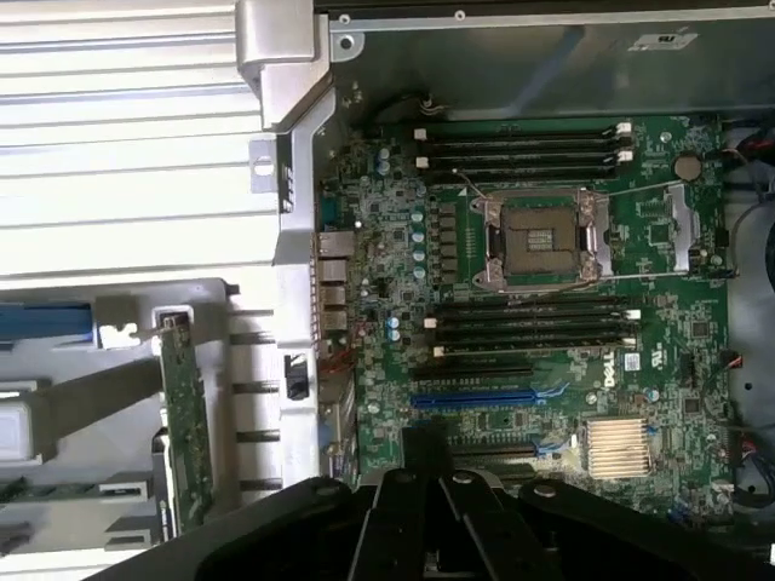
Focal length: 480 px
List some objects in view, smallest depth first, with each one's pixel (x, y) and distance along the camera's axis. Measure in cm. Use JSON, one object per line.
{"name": "blue plastic part", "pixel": [18, 322], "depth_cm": 27.0}
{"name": "green circuit board", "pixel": [189, 460], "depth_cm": 32.0}
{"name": "black RAM slot", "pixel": [608, 133], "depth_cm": 34.4}
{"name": "black RAM slot", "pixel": [552, 344], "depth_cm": 34.9}
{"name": "blue plastic part", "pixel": [328, 206], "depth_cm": 35.0}
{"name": "black RAM slot", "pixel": [469, 165], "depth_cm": 35.1}
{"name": "black RAM slot", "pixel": [528, 148], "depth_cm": 35.1}
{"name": "black RAM slot", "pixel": [470, 370], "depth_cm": 35.1}
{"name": "silver heat sink", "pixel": [616, 447], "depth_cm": 35.2}
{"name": "black RAM slot", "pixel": [432, 178], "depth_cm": 35.2}
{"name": "black RAM slot", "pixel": [574, 299], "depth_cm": 35.2}
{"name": "black RAM slot", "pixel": [459, 318], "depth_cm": 35.3}
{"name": "black RAM slot", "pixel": [527, 335], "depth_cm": 35.3}
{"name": "blue plastic part", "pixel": [523, 397], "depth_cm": 35.3}
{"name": "green computer motherboard", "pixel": [550, 297], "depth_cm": 35.3}
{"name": "black RAM slot", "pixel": [465, 333], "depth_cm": 35.4}
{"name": "green circuit board", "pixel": [420, 246], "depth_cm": 35.4}
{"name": "black RAM slot", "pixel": [483, 450], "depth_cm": 35.5}

